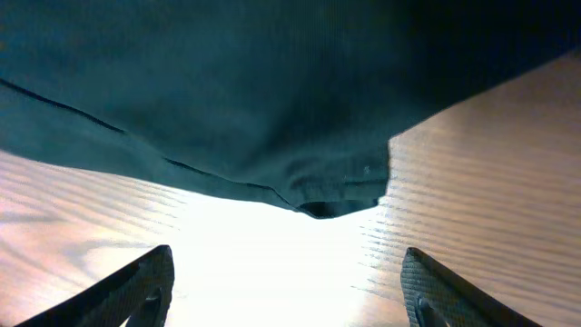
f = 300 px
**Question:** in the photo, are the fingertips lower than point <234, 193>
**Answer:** yes

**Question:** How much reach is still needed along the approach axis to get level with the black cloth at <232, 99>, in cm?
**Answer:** 7 cm

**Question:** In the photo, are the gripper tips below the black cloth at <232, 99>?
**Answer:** yes

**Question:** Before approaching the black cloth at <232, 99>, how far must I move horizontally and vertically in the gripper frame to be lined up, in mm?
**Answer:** 26 mm left, 40 mm up

